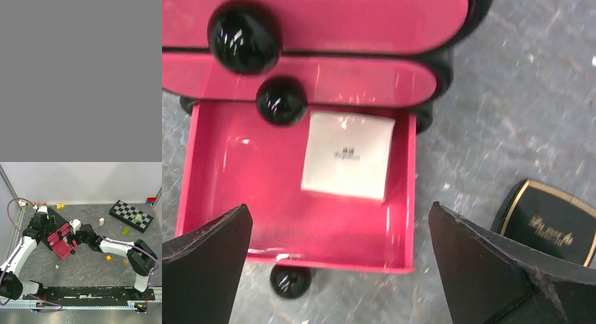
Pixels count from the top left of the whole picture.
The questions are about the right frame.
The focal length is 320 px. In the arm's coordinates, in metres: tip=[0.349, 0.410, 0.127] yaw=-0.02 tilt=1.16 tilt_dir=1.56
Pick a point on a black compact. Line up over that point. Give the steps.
Black compact: at (549, 221)
Going straight down, the gripper lands at: (346, 233)
Offset right in the image ≈ 0.151 m
Offset up in the image ≈ 0.006 m
Image right, in the arm's axes = (cos(yaw), sin(yaw)) = (cos(-0.02), sin(-0.02)) = (1.000, -0.020)
Image up, in the arm's axes = (-sin(yaw), cos(yaw)) = (0.020, 1.000)
Move = offset right × image right + offset up × image up = 0.151 × (1.000, -0.020) + 0.006 × (0.020, 1.000) = (0.151, 0.003) m
Target = tip + move = (0.349, 0.410) + (0.151, 0.003) = (0.500, 0.413) m
Distance to move = √(0.151² + 0.003²) = 0.151 m
Lined up already (within 0.02 m)? 0.151 ≥ 0.02, so no
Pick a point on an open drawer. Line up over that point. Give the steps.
Open drawer: at (217, 183)
Going straight down, the gripper lands at: (346, 233)
Offset right in the image ≈ -0.108 m
Offset up in the image ≈ 0.042 m
Image right, in the arm's axes = (cos(yaw), sin(yaw)) = (cos(-0.02), sin(-0.02)) = (1.000, -0.020)
Image up, in the arm's axes = (-sin(yaw), cos(yaw)) = (0.020, 1.000)
Move = offset right × image right + offset up × image up = -0.108 × (1.000, -0.020) + 0.042 × (0.020, 1.000) = (-0.107, 0.044) m
Target = tip + move = (0.349, 0.410) + (-0.107, 0.044) = (0.242, 0.454) m
Distance to move = √((-0.107)² + 0.044²) = 0.116 m
Lined up already (within 0.02 m)? 0.116 ≥ 0.02, so no
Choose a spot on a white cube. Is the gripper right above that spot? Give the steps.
White cube: at (347, 155)
Going straight down, the gripper lands at: (346, 233)
Offset right in the image ≈ 0.003 m
Offset up in the image ≈ 0.047 m
Image right, in the arm's axes = (cos(yaw), sin(yaw)) = (cos(-0.02), sin(-0.02)) = (1.000, -0.020)
Image up, in the arm's axes = (-sin(yaw), cos(yaw)) = (0.020, 1.000)
Move = offset right × image right + offset up × image up = 0.003 × (1.000, -0.020) + 0.047 × (0.020, 1.000) = (0.004, 0.047) m
Target = tip + move = (0.349, 0.410) + (0.004, 0.047) = (0.353, 0.457) m
Distance to move = √(0.004² + 0.047²) = 0.047 m
Lined up (within 0.02 m)? 0.047 ≥ 0.02, so no
